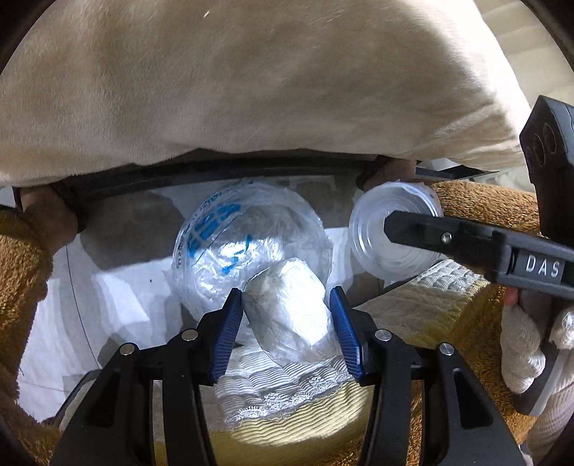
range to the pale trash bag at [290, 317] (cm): 9.0
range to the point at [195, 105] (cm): 9.5
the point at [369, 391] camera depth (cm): 19.9
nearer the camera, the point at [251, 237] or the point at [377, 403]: point at [377, 403]
